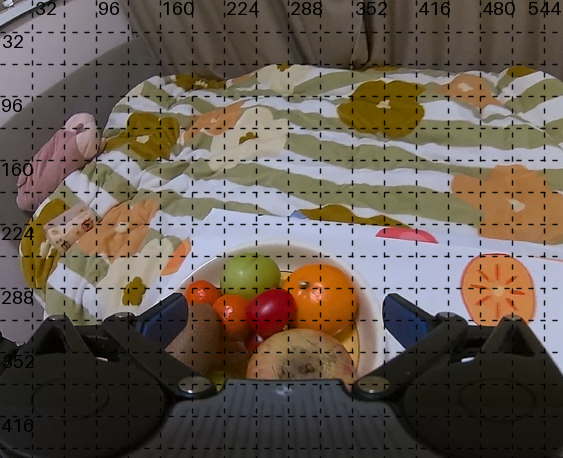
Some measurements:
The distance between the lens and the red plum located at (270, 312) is two hundred four millimetres.
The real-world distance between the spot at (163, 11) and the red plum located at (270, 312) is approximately one thousand five hundred sixty-six millimetres.
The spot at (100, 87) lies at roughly one thousand forty-nine millimetres from the camera.
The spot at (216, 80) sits one thousand three hundred eighty millimetres from the camera.
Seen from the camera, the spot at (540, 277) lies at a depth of two hundred sixteen millimetres.
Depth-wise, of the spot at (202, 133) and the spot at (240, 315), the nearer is the spot at (240, 315).
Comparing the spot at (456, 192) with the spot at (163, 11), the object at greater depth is the spot at (163, 11).
